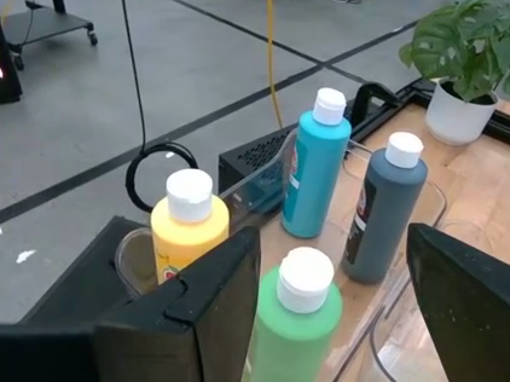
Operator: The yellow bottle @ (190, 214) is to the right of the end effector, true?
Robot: No.
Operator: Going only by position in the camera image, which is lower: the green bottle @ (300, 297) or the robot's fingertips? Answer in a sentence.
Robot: The green bottle @ (300, 297) is lower in the camera image.
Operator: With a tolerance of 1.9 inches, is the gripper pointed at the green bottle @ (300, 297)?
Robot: No.
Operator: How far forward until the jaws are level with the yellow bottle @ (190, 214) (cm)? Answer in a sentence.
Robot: Looking down the gripper's axis, the fingertips are behind the yellow bottle @ (190, 214) by 11.3 centimetres.
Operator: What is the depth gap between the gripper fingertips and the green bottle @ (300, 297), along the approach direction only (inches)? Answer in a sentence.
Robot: Along the gripper's pointing direction, the green bottle @ (300, 297) lies ahead of the fingertips by 2.5 inches.
